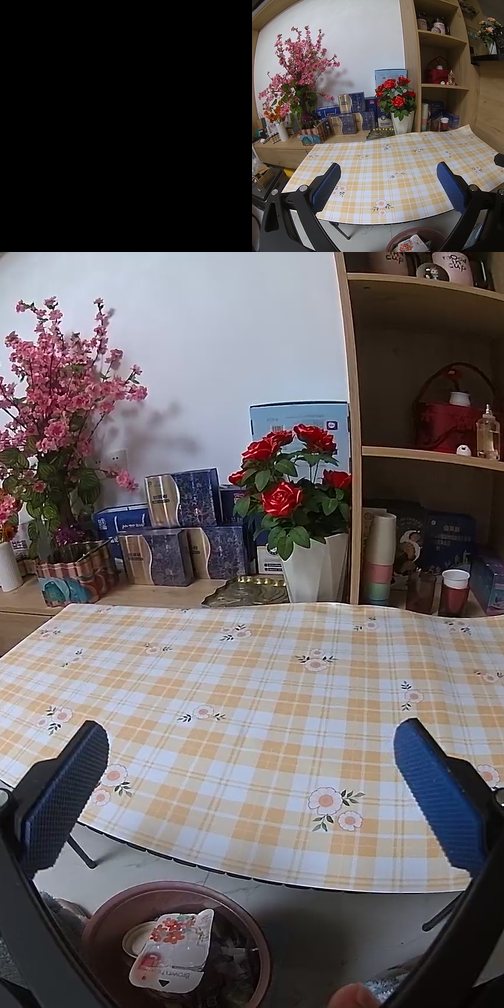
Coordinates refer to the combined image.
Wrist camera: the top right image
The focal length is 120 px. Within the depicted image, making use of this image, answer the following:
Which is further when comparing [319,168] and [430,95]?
[430,95]

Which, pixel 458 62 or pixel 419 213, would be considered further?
pixel 458 62

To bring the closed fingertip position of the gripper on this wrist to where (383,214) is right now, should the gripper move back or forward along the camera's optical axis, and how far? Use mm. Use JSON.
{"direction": "forward", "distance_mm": 178}

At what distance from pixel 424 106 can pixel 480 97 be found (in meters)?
0.50

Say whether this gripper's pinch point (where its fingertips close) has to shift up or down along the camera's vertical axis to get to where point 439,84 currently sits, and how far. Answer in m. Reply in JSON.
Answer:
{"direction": "up", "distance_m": 0.312}

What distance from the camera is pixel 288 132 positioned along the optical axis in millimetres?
1096

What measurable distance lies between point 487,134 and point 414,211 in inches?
31.65

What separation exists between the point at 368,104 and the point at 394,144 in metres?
0.45

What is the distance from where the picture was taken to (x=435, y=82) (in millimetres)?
861

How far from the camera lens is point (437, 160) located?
526 mm

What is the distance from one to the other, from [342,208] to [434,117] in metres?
1.04

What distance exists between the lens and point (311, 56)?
0.87 m

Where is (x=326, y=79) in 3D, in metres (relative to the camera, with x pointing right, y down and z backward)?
(-0.512, -0.456, -1.030)

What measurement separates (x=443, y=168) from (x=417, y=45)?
0.76 meters

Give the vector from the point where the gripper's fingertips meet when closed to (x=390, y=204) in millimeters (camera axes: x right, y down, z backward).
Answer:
(26, 228, -212)

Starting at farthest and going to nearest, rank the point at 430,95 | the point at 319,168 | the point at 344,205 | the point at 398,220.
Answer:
the point at 430,95 > the point at 319,168 > the point at 344,205 > the point at 398,220

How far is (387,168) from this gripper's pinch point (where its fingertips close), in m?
0.43

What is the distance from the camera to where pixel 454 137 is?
2.338 feet

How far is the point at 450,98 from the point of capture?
3.128 feet

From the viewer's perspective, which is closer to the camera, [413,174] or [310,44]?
[413,174]

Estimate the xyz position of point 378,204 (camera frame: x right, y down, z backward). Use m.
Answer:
(-0.006, 0.269, -0.345)

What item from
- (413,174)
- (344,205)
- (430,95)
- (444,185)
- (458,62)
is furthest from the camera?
(430,95)

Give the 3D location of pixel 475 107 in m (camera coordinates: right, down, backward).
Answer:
(0.772, -0.153, -0.712)

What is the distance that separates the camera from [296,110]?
37.74 inches

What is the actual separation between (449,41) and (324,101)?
1236mm

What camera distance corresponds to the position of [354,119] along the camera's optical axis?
0.98m

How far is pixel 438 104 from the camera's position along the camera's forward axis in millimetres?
1005
